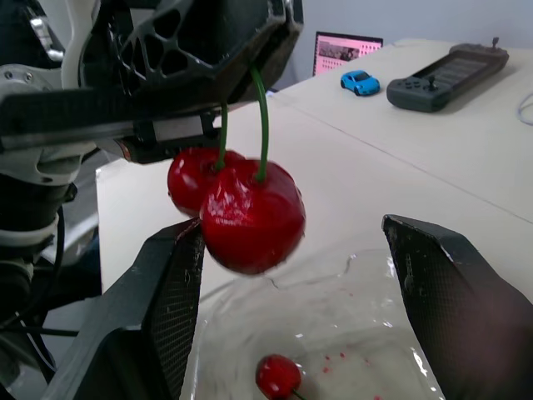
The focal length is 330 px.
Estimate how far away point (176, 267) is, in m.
0.071
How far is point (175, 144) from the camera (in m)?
0.117
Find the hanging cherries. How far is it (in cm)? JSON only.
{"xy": [250, 209], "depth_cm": 8.4}
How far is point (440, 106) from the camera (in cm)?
48.4
